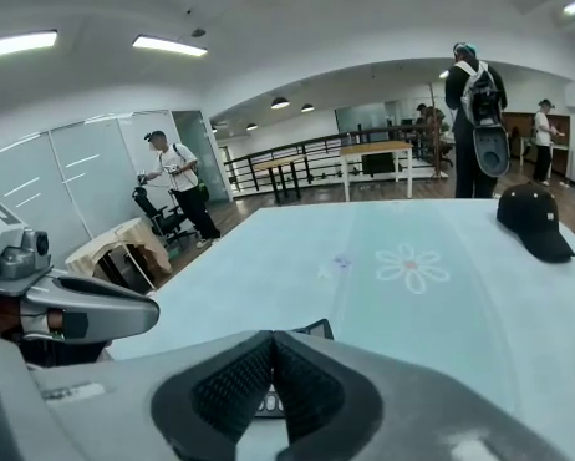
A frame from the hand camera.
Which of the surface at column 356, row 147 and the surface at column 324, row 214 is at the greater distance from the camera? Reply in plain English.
My answer is the surface at column 356, row 147.

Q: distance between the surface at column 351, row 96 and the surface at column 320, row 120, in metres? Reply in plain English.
Approximately 1.31 meters.

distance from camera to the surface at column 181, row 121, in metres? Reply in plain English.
Its depth is about 3.31 meters.

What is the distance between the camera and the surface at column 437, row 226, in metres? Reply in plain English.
Approximately 0.45 meters.

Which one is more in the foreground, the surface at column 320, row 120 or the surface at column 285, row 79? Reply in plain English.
The surface at column 285, row 79 is closer.

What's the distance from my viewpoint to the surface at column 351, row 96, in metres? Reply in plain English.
About 5.27 meters.

